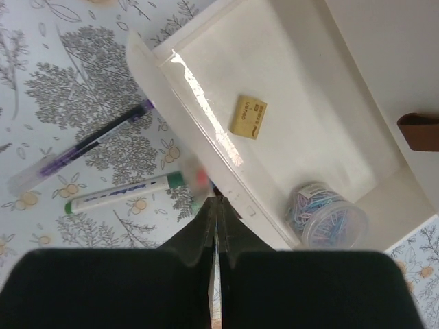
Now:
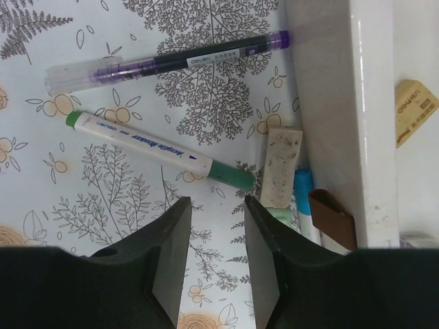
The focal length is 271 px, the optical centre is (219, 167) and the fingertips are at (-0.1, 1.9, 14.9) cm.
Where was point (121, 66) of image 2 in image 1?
[56, 160]
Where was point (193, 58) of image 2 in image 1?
[100, 137]
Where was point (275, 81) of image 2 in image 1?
[162, 127]
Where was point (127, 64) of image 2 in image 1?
[59, 157]
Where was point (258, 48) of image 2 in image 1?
[139, 114]
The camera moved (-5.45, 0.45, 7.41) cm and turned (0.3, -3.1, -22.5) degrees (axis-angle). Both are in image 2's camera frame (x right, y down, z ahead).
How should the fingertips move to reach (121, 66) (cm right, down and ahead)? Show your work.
Same point in image 1: (56, 160)
Lens distortion: small
With the camera's turn undone = (56, 160) rotated by (-0.3, 3.1, 22.5) degrees = (89, 104)
Shift in y = 104 − 66 = 38 px
Pixels from centre = 104 − 167 = -63 px
Depth = (focal length × move down − pixels from centre × move ahead) / shift = (271 × 0.45 − (-63) × 7.41) / 38 = (121.95 − (-466.83)) / 38 = 588.78 / 38 = 15.5 cm
Right of the camera = (x − centre x) × depth / focal length = (121 − 219) × 15.5 / 271 = -5.6 cm
Down from the camera = (y − centre y) × depth / focal length = (66 − 167) × 15.5 / 271 = -5.8 cm
From the fingertips = (right, down, depth) − fingertips = (-5.6, -5.8, 15.5) − (-0.1, 1.9, 14.9) = (-5.5, -7.7, 0.6) cm
Between the fingers? no
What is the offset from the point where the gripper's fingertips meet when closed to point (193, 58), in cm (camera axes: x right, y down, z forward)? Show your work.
Same point in image 1: (100, 137)
Lens distortion: small
With the camera's turn undone = (100, 137) rotated by (-0.3, 3.1, 22.5) degrees = (136, 99)
Shift in x = 136 − 193 = -57 px
Pixels from centre = 136 − 219 = -83 px
Depth = (focal length × move right − pixels from centre × move ahead) / shift = (271 × (-5.45) − (-83) × 7.41) / (-57) = (-1476.95 − (-615.03)) / (-57) = -861.92 / (-57) = 15.1 cm
Right of the camera = (x − centre x) × depth / focal length = (193 − 219) × 15.1 / 271 = -1.4 cm
Down from the camera = (y − centre y) × depth / focal length = (58 − 167) × 15.1 / 271 = -6.1 cm
From the fingertips = (right, down, depth) − fingertips = (-1.4, -6.1, 15.1) − (-0.1, 1.9, 14.9) = (-1.3, -8.0, 0.2) cm
Between the fingers? no
